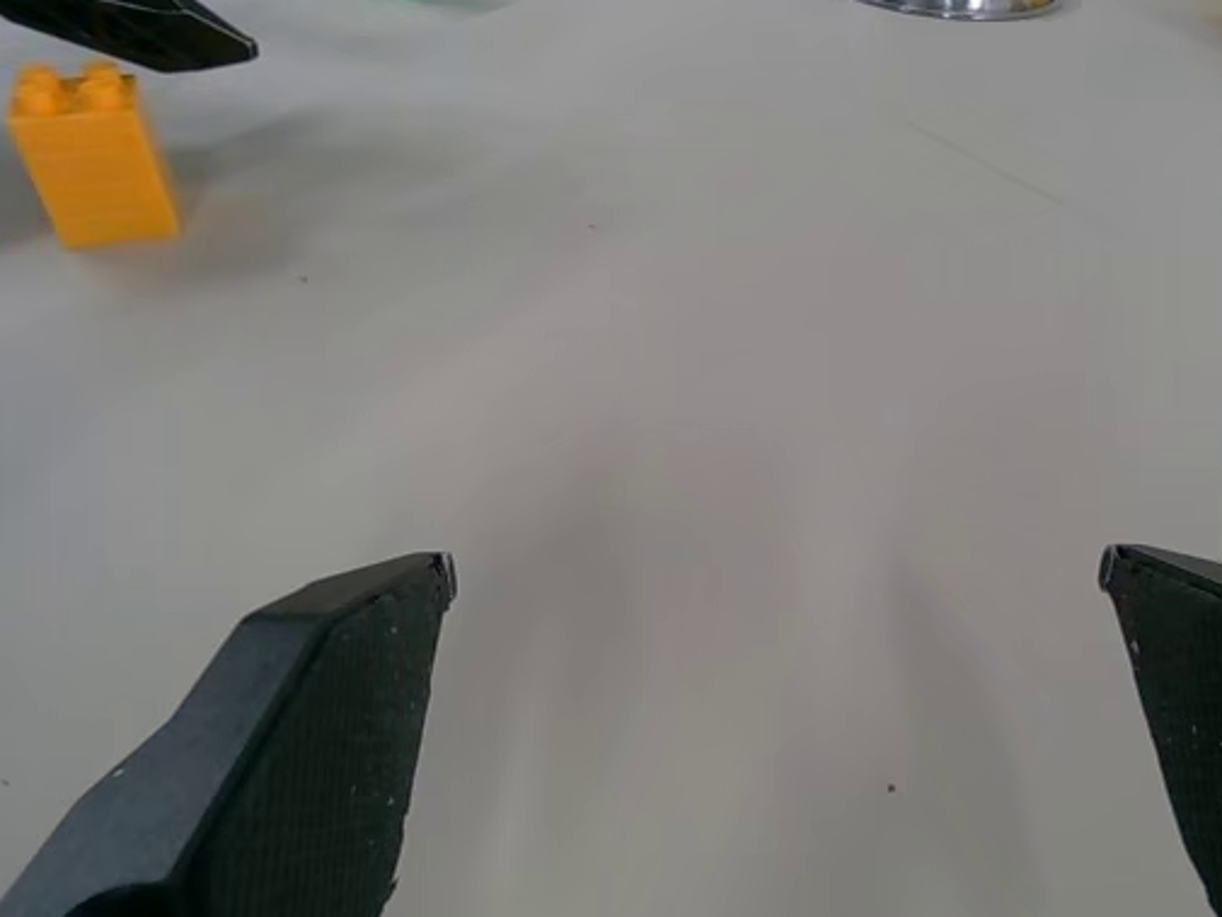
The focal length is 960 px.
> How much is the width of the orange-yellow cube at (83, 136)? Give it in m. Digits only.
0.033
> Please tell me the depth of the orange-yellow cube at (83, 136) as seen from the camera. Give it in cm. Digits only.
25.4
